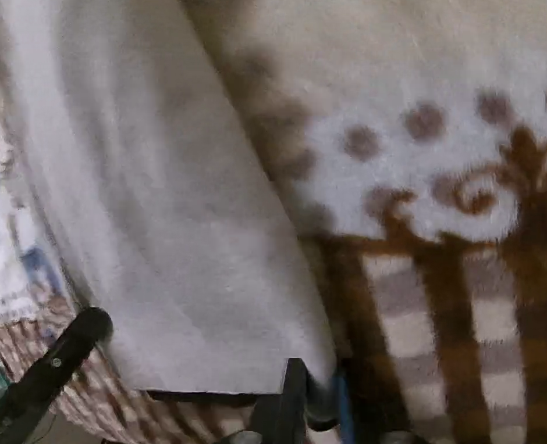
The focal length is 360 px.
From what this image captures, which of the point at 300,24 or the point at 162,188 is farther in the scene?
the point at 162,188

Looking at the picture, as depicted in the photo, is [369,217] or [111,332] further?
[111,332]

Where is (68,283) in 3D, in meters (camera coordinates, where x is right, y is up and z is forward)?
(-0.133, -0.034, 0.208)

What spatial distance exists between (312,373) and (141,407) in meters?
0.186

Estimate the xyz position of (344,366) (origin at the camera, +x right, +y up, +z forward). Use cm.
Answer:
(2.7, -5.7, 13.4)

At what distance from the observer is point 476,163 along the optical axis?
9.1 centimetres

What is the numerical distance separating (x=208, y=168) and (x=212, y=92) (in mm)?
27

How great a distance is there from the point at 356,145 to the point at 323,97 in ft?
0.059

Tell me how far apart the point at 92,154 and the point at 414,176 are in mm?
132

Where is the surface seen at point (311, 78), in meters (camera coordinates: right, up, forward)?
(0.010, 0.045, 0.108)

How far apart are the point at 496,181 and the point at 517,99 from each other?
25 millimetres

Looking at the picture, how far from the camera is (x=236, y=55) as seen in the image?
0.116 metres

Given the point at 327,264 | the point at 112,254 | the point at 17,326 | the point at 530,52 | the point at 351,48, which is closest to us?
the point at 530,52

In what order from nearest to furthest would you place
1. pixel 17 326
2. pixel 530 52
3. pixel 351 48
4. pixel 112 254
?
pixel 530 52 < pixel 351 48 < pixel 112 254 < pixel 17 326

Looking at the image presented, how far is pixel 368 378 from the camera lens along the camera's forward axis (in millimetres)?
131

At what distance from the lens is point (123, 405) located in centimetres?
25.9

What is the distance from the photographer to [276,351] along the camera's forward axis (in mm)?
136

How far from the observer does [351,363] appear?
132 mm

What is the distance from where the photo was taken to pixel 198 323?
6.18 inches

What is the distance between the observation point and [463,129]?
9.0cm

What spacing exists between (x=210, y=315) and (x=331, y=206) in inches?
2.80

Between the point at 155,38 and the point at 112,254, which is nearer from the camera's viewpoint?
the point at 155,38

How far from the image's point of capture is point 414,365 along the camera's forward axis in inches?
4.73
